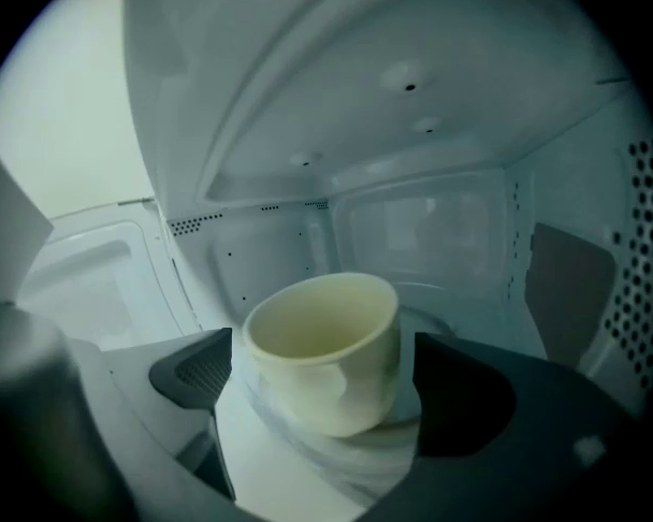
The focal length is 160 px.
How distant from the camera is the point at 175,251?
0.13m

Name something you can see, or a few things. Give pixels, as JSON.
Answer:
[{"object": "cream cup", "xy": [322, 346]}, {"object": "glass plate", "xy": [344, 464]}]

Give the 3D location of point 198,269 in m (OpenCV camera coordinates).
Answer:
(-0.143, 0.010, 0.153)

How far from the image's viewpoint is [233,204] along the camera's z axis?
175mm

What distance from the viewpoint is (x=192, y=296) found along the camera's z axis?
14.8 cm

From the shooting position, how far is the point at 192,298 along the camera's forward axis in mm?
148

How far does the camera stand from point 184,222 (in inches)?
5.46

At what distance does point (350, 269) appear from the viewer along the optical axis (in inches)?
12.82

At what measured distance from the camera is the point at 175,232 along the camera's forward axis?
13.1cm

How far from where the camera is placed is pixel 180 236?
13.6 cm
